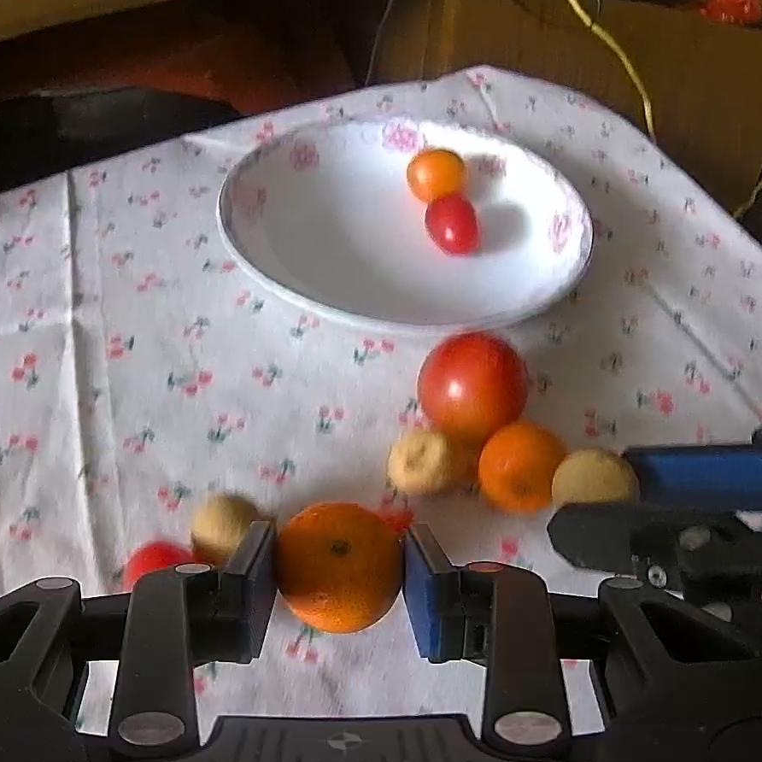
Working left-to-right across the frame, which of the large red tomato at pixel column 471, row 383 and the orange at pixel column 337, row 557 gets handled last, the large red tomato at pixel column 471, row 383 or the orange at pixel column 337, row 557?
the large red tomato
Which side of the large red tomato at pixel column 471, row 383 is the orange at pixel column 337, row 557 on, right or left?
left
